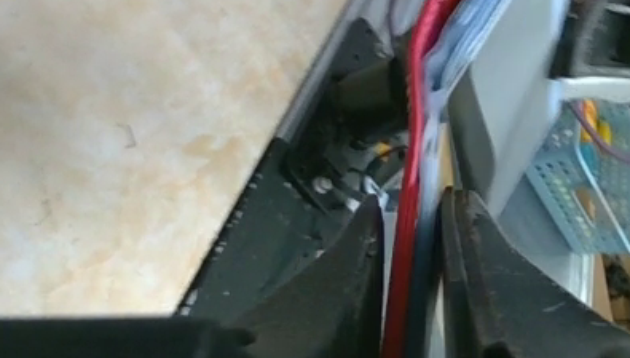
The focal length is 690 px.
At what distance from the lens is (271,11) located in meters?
0.543

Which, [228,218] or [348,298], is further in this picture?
[228,218]

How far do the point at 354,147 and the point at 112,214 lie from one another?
223 mm

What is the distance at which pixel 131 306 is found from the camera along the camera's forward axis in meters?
0.399

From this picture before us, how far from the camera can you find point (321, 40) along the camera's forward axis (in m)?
0.587

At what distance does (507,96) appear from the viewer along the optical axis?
0.181 m

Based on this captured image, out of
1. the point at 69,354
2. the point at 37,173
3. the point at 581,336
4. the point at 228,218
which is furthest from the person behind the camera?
the point at 228,218

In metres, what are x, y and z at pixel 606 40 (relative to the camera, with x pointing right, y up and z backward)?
(0.107, 0.050, -0.237)

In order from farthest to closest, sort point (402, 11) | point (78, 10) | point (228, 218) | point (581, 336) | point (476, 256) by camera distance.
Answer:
point (402, 11) > point (228, 218) > point (78, 10) > point (476, 256) > point (581, 336)

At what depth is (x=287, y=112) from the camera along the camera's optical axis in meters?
0.533

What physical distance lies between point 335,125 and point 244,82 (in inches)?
3.48

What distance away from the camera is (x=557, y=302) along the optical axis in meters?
0.092

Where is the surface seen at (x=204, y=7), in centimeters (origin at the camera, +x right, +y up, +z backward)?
(-7.5, 12.0, -48.7)

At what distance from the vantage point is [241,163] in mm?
484

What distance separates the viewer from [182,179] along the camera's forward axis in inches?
17.45

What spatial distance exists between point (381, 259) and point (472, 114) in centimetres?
5.9

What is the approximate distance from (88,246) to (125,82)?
0.325 feet

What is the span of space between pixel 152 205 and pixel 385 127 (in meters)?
0.199

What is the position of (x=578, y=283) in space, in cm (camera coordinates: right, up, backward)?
(36.6, -14.7, -93.1)

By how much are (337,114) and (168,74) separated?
0.155 metres

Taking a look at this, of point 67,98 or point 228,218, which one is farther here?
point 228,218

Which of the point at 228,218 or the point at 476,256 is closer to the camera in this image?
the point at 476,256

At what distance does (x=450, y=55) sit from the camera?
0.140 m
